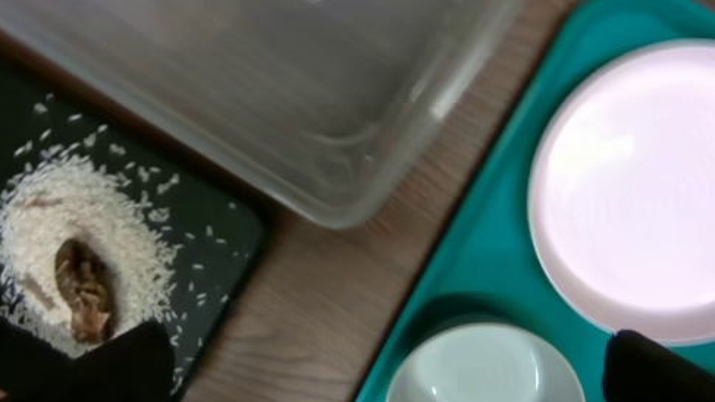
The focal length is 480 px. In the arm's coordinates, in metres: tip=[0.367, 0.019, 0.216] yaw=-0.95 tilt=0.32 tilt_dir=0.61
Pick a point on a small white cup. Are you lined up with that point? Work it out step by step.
Small white cup: at (485, 386)
Where the gripper would land: (388, 187)
Gap right in the picture: about 0.067 m
Gap up in the picture: about -0.137 m
Picture right, in the arm's axes = (cos(yaw), sin(yaw)) = (cos(-0.95), sin(-0.95)) = (0.582, -0.813)
Picture up, in the arm's axes = (-sin(yaw), cos(yaw)) = (0.813, 0.582)
Move = gap right * picture right + gap up * picture up = 0.067 * (0.582, -0.813) + (-0.137) * (0.813, 0.582) = (-0.072, -0.134) m
Goal = tip + move = (0.367, 0.019) + (-0.072, -0.134) = (0.295, -0.115) m
Distance to move = sqrt((-0.072)^2 + (-0.134)^2) = 0.152 m
Lined up (within 0.02 m)? 0.152 >= 0.02, so no
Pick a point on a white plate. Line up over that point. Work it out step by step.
White plate: at (684, 184)
Where the gripper would land: (388, 187)
Gap right in the picture: about 0.188 m
Gap up in the picture: about 0.005 m
Picture right, in the arm's axes = (cos(yaw), sin(yaw)) = (cos(-0.95), sin(-0.95)) = (0.582, -0.813)
Picture up, in the arm's axes = (-sin(yaw), cos(yaw)) = (0.813, 0.582)
Move = gap right * picture right + gap up * picture up = 0.188 * (0.582, -0.813) + 0.005 * (0.813, 0.582) = (0.113, -0.150) m
Goal = tip + move = (0.367, 0.019) + (0.113, -0.150) = (0.480, -0.131) m
Distance to move = sqrt(0.113^2 + (-0.150)^2) = 0.188 m
Lined up already (within 0.02 m)? 0.188 >= 0.02, so no
